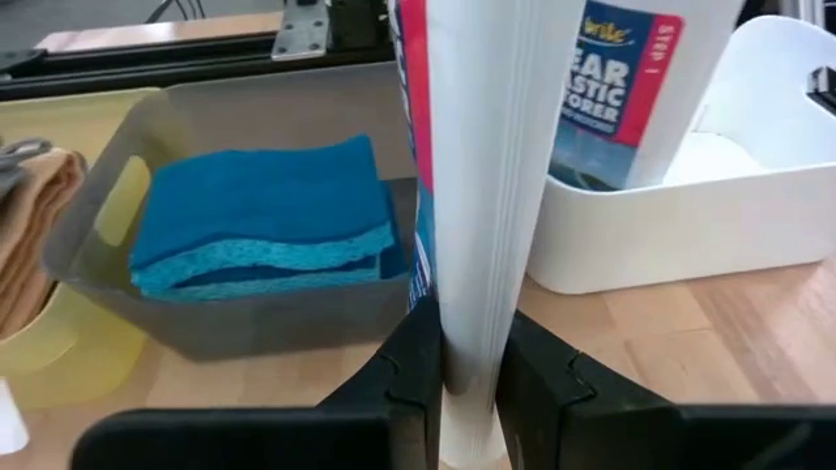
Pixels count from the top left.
The overall length of the towel at pixel [268, 221] works out to 11 cm.
For the towel at pixel [268, 221] versus the white bottle at pixel [651, 41], closer to the camera is the white bottle.
